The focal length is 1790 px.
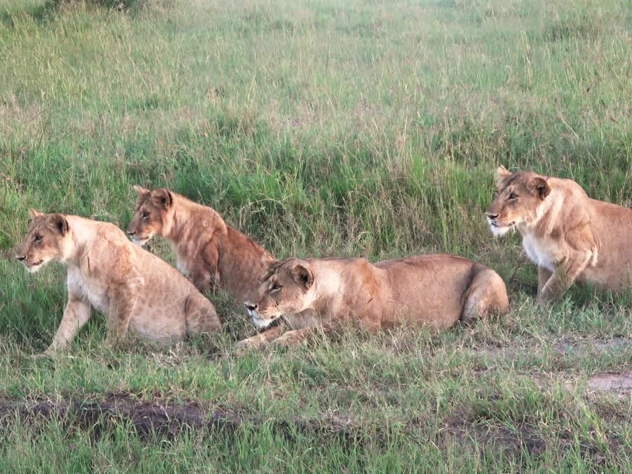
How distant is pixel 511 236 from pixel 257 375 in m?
5.50

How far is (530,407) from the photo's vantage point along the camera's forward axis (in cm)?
845

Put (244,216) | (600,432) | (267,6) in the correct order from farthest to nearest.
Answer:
(267,6), (244,216), (600,432)

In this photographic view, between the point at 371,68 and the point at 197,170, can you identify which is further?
the point at 371,68

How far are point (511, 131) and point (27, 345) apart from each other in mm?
7149

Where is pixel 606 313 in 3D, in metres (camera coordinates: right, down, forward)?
(1.95, 0.52, 12.00)

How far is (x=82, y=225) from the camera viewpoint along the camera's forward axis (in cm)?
1181

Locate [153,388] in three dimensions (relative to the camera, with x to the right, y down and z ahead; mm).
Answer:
(-838, 777, 9189)

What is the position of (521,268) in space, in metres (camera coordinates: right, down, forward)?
(1.62, 0.25, 14.10)

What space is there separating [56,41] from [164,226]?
1251cm

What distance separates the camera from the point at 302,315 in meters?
11.6

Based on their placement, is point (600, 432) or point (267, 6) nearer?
point (600, 432)

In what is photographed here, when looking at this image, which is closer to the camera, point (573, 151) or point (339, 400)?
point (339, 400)

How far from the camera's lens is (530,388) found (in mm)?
8686

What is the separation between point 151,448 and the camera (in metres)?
8.17

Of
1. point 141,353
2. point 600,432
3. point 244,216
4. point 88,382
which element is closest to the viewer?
point 600,432

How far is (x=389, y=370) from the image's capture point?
9.81 metres

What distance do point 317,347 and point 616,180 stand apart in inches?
235

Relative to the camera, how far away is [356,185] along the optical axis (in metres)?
15.9

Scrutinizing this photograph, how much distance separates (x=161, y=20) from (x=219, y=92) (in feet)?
26.3

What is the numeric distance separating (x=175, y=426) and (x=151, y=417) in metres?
0.21

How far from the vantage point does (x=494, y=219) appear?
1252 centimetres

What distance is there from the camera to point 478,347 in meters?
11.0
